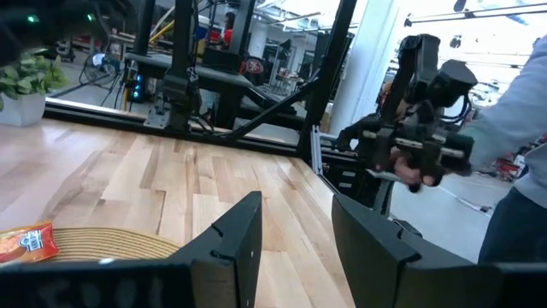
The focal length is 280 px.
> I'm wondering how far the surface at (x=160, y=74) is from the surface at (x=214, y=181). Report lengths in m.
Approximately 0.622 meters.
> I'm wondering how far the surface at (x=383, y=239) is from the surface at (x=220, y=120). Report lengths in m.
Approximately 1.089 meters.
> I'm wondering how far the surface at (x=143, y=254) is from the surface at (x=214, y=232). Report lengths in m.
Approximately 0.310 meters.
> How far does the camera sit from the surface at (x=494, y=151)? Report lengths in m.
Approximately 0.446 meters.
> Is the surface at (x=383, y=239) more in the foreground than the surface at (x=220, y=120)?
Yep.
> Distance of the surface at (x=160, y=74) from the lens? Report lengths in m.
Approximately 0.987 meters.
